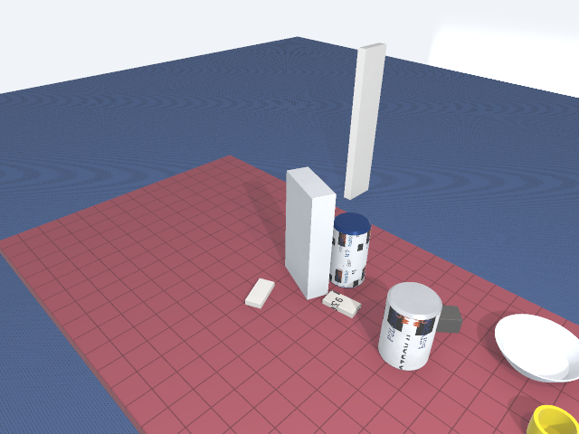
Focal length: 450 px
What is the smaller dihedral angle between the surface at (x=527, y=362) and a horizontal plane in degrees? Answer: 0
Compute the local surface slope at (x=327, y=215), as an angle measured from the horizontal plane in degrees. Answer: 90
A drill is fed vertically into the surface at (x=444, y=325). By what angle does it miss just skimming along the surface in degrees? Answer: 0
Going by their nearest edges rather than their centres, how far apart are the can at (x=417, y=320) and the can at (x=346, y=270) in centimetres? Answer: 11.3
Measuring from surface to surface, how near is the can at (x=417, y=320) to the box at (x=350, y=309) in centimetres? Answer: 5.9
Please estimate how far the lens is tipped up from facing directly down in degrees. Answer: 57
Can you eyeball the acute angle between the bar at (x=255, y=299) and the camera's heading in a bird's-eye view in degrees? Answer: 20
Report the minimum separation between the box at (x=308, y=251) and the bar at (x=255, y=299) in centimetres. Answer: 3.9
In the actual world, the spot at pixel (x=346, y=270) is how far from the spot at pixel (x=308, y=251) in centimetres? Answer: 9.3
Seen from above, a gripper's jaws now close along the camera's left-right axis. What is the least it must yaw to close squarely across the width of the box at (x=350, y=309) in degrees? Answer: 55
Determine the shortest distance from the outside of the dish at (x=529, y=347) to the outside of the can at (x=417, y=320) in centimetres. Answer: 9.4
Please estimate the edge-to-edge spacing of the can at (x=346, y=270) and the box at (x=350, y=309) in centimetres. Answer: 2.0
